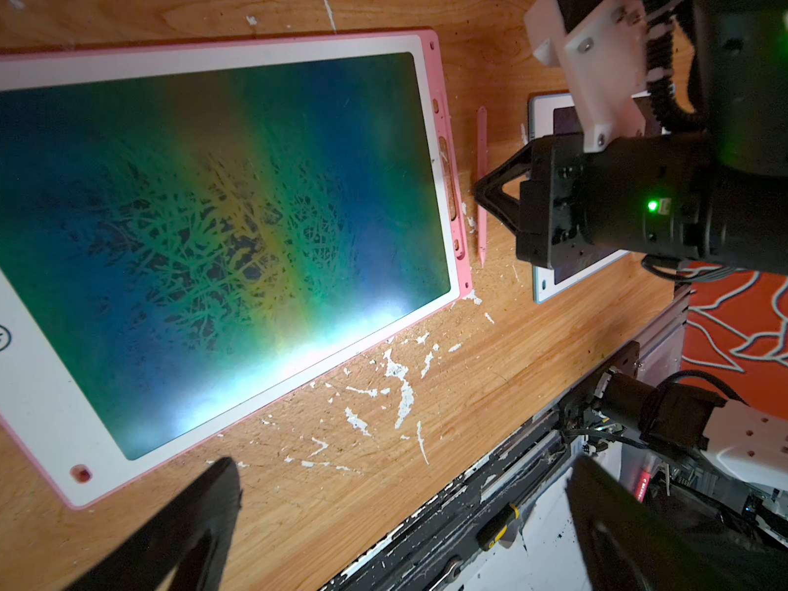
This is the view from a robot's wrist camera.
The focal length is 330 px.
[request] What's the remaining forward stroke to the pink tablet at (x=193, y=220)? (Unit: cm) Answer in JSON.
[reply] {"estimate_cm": 11.0}
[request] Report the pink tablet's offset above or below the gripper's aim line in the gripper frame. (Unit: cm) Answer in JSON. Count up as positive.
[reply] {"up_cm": 3.9}
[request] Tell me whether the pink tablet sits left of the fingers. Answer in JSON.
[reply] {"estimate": true}
